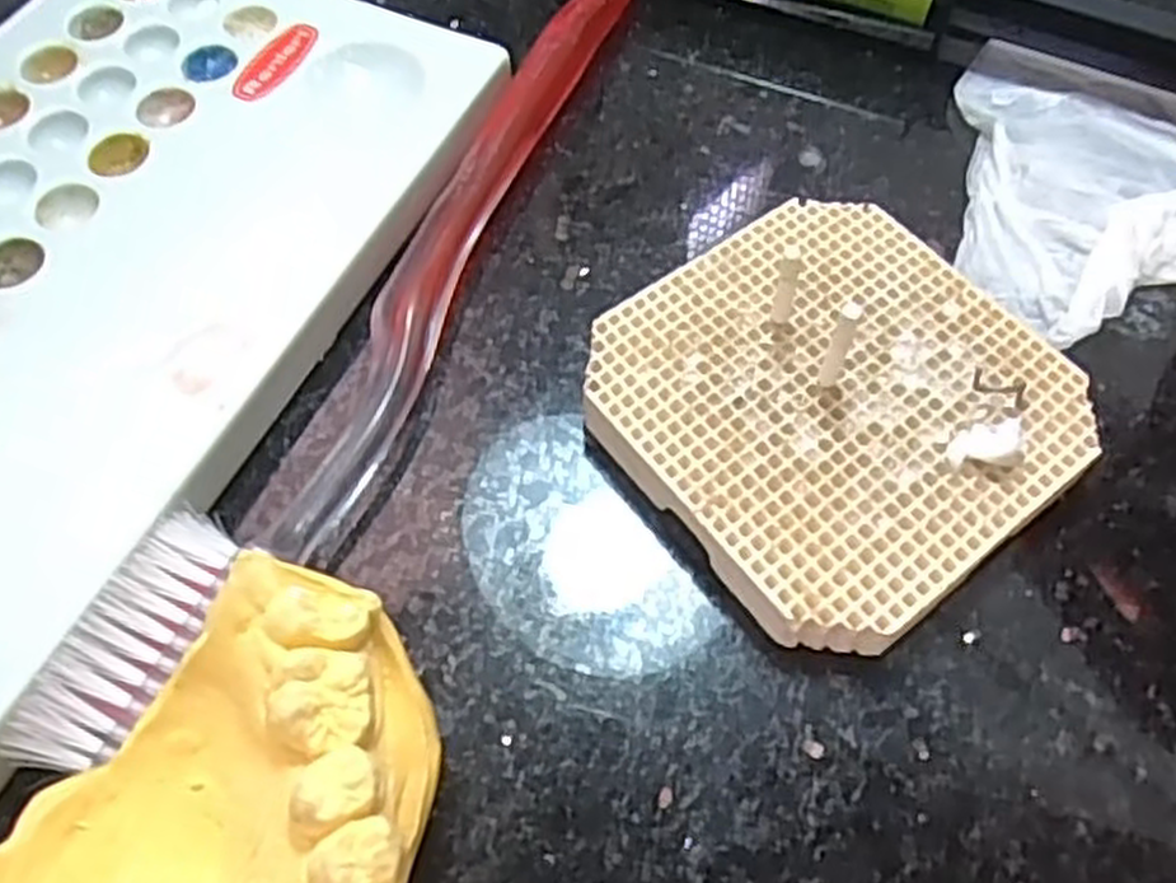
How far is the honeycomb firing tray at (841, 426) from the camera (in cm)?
16.1
